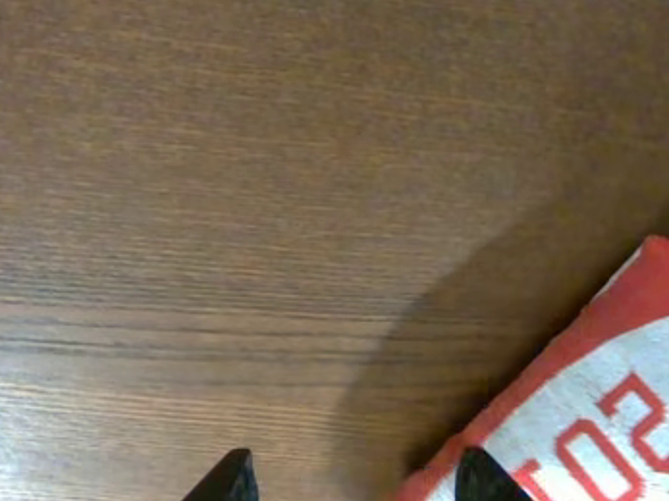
Between the surface at 519,128 and the surface at 68,498, which is further from where the shot was taken? Reply in plain English.
the surface at 68,498
Between the surface at 85,453 and the surface at 615,110, which is further from where the shot was taken? Reply in plain English.
the surface at 85,453
In the actual world, the surface at 85,453 is how far from the surface at 81,334? Answer in cm. Reply in plain English.
approx 5.1 cm
Estimate, in the real 3D scene, the distance from the surface at 68,498 to the surface at 615,110. Answer in cm. Reply in plain English.
approx 26.0 cm
What's the camera's distance to the surface at 124,297? Answer in cm. Reply in plain English.
Looks like 23.6 cm.
How far off is the surface at 81,334 from whoever took this picture? Answer in cm. Reply in plain English.
The depth is 24.0 cm.
Distance of the surface at 6,474 relative to the surface at 519,128? Answer in cm. Reply in plain English.
It comes to 24.1 cm.
